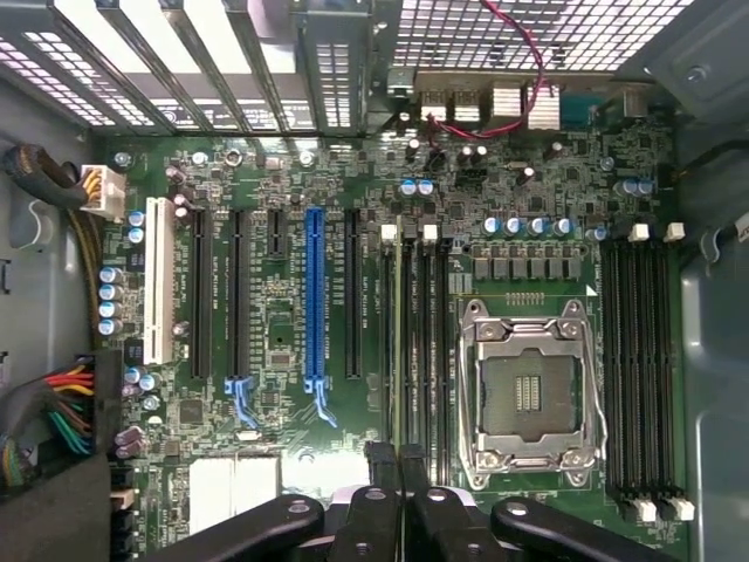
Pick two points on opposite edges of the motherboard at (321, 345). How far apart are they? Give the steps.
Actual size: about 30.4 cm
Edge pixels: (123, 350), (678, 338)
Size in the image = sqrt((678 - 123)^2 + (350 - 338)^2) = 555 px
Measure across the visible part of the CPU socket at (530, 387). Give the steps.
Actual size: about 8.3 cm
Edge pixels: (529, 317), (533, 470)
Size in the image = sqrt((533 - 529)^2 + (470 - 317)^2) = 153 px
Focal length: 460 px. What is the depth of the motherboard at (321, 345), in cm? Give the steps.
Distance = focal length * actual size / size in the image = 460 * 30.4 / 555 = 25.2 cm
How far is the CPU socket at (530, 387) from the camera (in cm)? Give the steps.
Distance = focal length * actual size / size in the image = 460 * 8.3 / 153 = 25.0 cm
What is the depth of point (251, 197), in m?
0.25
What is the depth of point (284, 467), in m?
0.24
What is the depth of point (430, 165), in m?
0.24
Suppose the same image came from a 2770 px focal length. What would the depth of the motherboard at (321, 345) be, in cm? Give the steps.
Distance = focal length * actual size / size in the image = 2770 * 30.4 / 555 = 151.7 cm
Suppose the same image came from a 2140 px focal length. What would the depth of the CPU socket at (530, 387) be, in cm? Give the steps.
Distance = focal length * actual size / size in the image = 2140 * 8.3 / 153 = 116.1 cm
